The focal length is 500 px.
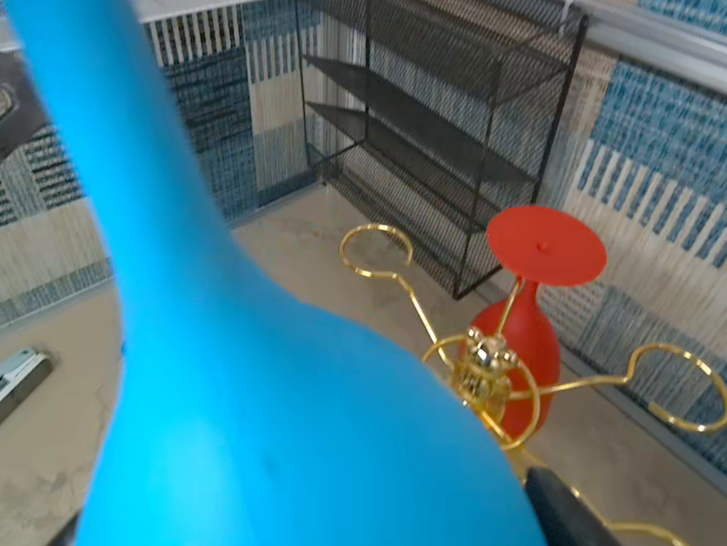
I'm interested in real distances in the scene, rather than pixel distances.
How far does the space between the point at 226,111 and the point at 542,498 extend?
0.75 m

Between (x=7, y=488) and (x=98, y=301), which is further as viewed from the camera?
(x=98, y=301)

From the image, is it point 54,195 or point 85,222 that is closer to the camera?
point 54,195

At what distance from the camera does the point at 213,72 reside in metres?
0.70

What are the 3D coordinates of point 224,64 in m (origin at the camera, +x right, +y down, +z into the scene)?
(-0.206, -0.289, 0.702)

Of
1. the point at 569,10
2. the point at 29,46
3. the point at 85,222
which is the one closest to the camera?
the point at 29,46

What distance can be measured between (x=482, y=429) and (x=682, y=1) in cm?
49.9

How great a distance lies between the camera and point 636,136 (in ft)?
1.71

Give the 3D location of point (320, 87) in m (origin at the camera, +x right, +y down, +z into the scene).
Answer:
(-0.077, -0.304, 0.840)

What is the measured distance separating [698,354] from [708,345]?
1.6 centimetres

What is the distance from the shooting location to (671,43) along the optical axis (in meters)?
0.41

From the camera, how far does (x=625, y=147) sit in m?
0.54

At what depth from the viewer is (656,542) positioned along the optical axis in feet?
1.76

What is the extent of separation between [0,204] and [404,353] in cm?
71.3

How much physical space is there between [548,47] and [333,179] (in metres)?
0.43

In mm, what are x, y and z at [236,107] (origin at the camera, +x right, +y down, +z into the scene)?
(-202, -246, 756)

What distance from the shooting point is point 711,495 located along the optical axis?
1.873 feet

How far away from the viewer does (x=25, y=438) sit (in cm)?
54.9

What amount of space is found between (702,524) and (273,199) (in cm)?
72.7

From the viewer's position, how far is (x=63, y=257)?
2.308 ft

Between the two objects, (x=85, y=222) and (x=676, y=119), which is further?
(x=85, y=222)

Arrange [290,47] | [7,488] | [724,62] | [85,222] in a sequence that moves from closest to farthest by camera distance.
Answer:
[724,62]
[7,488]
[85,222]
[290,47]

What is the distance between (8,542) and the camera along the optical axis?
485mm
